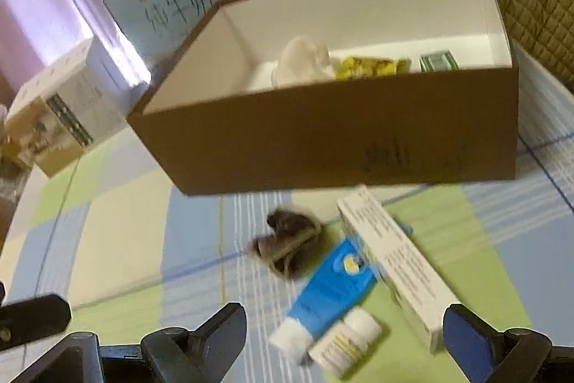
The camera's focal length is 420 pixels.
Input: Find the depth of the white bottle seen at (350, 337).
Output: 10.6 inches.
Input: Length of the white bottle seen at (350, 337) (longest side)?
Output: 1.9 inches.
